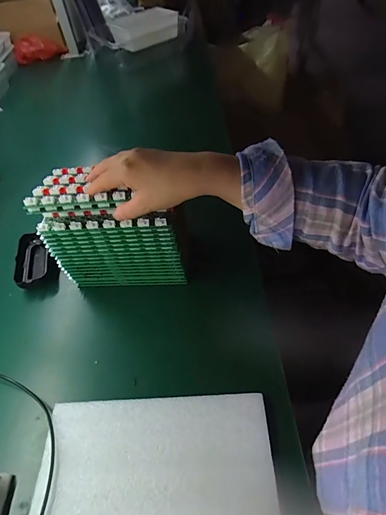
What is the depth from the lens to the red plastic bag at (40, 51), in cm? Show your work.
Edges: (16, 59), (67, 48)
Actual span across the line of sight ≈ 16.8 cm
Span in pixels = sqrt((67 - 16)^2 + (59 - 48)^2) = 52 px
Focal length ≈ 340 px
Depth = focal length * actual span / span in pixels = 340 * 16.8 / 52 = 109.8 cm
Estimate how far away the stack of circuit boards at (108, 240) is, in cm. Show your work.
Edges: (25, 209), (172, 210)
Actual span across the line of sight ≈ 21.1 cm
Span in pixels = sqrt((172 - 25)^2 + (210 - 209)^2) = 147 px
Depth = focal length * actual span / span in pixels = 340 * 21.1 / 147 = 48.8 cm
